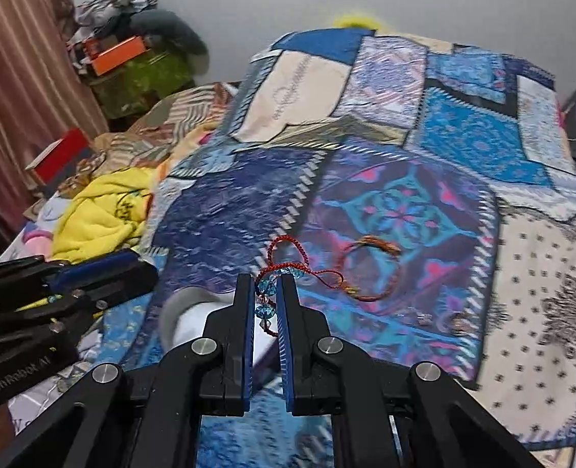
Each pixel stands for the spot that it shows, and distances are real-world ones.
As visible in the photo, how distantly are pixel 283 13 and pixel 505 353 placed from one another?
5.155 ft

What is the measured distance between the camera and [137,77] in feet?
4.309

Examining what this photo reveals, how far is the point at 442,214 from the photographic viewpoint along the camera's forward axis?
0.287 metres

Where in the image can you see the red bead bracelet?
(286, 262)

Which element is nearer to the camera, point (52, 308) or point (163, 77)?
point (52, 308)

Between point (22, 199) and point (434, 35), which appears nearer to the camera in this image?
point (434, 35)

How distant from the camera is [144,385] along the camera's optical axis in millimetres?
65

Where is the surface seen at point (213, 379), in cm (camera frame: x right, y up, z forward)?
(-1.8, -3.7, 7.2)

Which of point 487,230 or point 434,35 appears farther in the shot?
point 434,35

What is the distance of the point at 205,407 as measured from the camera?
67 mm

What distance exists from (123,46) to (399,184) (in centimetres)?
151.9

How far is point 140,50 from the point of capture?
1.248 meters

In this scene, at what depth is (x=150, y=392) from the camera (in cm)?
6.2

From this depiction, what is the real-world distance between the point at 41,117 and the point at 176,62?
86.9cm

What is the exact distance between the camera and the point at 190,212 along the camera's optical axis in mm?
367

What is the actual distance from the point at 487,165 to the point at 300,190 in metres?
0.325

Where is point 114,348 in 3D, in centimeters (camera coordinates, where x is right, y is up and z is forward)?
(-19.9, -14.0, 31.3)

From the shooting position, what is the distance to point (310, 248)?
0.990 ft
